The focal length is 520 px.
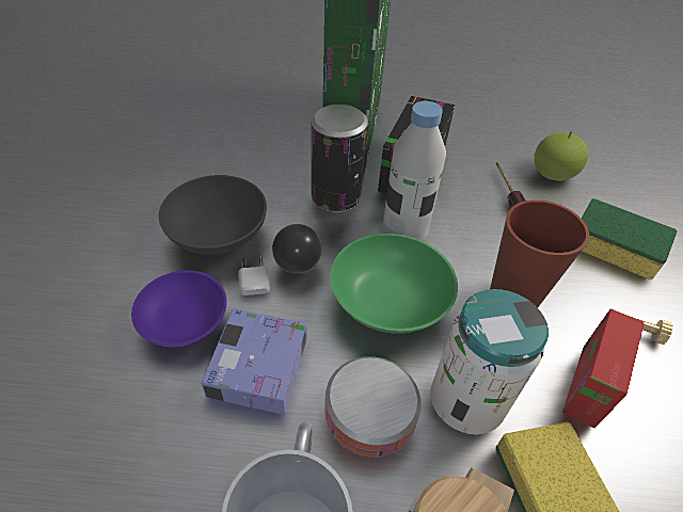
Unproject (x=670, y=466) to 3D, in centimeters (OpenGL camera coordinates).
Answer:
(28.4, -18.3, -47.0)

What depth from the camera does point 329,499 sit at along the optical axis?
408mm

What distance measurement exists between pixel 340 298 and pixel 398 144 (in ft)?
0.579

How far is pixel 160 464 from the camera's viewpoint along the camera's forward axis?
1.456 ft

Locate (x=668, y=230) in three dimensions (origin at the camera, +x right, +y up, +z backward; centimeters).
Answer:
(37.4, 2.9, -62.3)

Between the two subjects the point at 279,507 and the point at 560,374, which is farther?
the point at 560,374

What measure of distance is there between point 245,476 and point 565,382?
1.070 ft

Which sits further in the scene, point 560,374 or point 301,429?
point 560,374

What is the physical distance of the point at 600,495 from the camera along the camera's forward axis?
422mm

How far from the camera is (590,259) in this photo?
0.634 metres

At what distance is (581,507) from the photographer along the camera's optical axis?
41.5cm

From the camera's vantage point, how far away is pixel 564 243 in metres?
0.538

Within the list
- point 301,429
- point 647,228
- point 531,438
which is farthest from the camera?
point 647,228

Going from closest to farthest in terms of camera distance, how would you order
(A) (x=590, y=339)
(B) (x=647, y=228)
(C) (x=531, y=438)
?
(C) (x=531, y=438), (A) (x=590, y=339), (B) (x=647, y=228)

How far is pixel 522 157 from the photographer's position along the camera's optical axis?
766mm

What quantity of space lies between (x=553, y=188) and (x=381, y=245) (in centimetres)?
28.0

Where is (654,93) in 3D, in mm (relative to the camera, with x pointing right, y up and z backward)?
(517, 270, -898)

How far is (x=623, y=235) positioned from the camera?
2.019ft

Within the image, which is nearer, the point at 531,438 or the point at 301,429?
the point at 301,429

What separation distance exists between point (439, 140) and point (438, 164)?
0.026 metres

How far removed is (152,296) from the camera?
1.797ft

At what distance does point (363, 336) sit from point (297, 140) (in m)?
0.359

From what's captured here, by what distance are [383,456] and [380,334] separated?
0.130 meters
